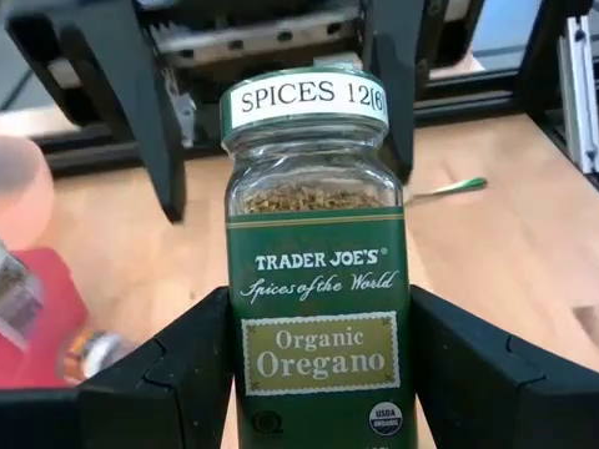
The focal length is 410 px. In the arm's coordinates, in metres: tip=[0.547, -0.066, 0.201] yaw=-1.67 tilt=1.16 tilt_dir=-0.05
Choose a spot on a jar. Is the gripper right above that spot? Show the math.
Jar: pixel (316, 236)
Going straight down, the gripper lands at: (313, 298)
Gap right in the picture ≈ 0.002 m
Gap up in the picture ≈ -0.006 m, after correcting for the viewing angle (in raw pixels, the point is above the landing spot)
Picture right, in the arm's axes = (cos(yaw), sin(yaw)) = (cos(-1.67), sin(-1.67)) = (-0.099, -0.995)
Picture up, in the arm's axes = (-sin(yaw), cos(yaw)) = (0.995, -0.099)
Move = gap right * picture right + gap up * picture up = 0.002 * (-0.099, -0.995) + (-0.006) * (0.995, -0.099) = (-0.006, -0.001) m
New position = tip + move = (0.547, -0.066) + (-0.006, -0.001) = (0.541, -0.067) m
Length of the move = sqrt((-0.006)^2 + (-0.001)^2) = 0.006 m
Lined up (within 0.02 m)? 0.006 < 0.02, so yes
